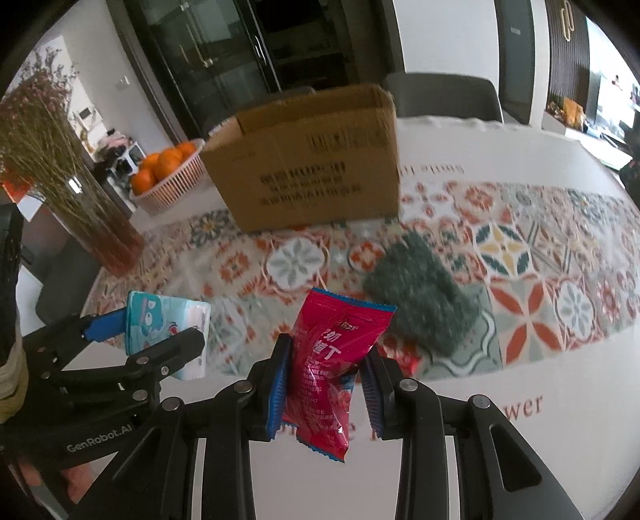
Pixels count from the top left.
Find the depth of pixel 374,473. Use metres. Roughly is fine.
0.16 m
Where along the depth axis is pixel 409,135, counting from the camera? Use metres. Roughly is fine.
0.45 m
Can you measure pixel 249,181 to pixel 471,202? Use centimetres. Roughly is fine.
31 cm
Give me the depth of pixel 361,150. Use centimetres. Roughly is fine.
24 cm
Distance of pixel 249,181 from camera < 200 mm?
nope
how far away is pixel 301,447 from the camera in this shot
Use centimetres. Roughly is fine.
19 cm
